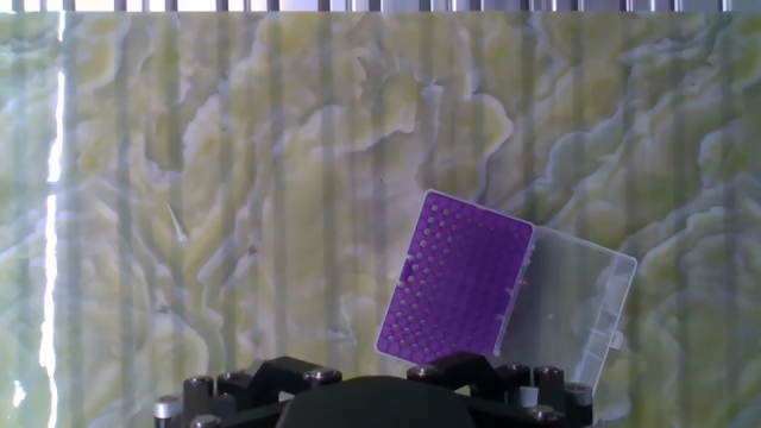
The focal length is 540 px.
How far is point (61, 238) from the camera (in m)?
0.420
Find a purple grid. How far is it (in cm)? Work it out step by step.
Pixel: (471, 243)
Endpoints: (402, 269), (508, 305)
Apparent size = sqrt((508 - 402)^2 + (305 - 269)^2) = 112 px
Actual size ≈ 7.9 cm
Depth = focal length * actual size / apparent size = 540 * 7.9 / 112 = 38.1 cm
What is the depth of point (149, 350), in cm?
42.1
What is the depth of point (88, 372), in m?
0.420
